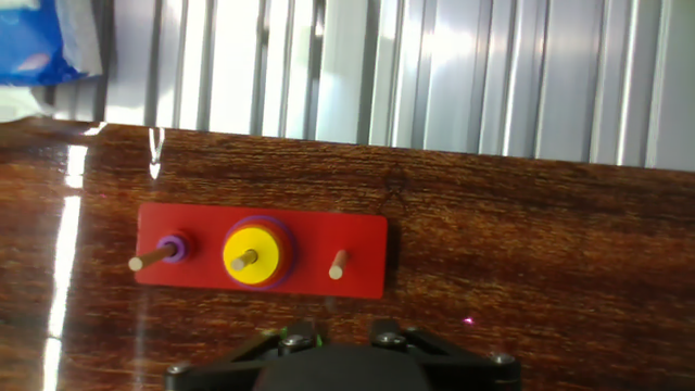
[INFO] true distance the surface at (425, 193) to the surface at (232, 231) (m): 0.135
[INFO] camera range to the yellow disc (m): 0.307
